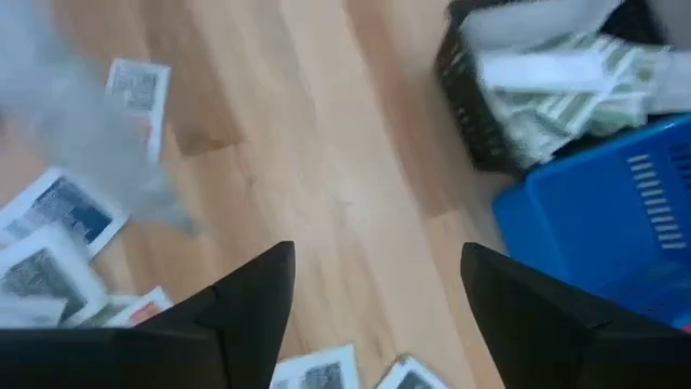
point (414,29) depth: 0.257 m
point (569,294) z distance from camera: 0.071 m
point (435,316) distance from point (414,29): 0.203 m
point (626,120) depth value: 0.219 m
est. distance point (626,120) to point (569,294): 0.210 m
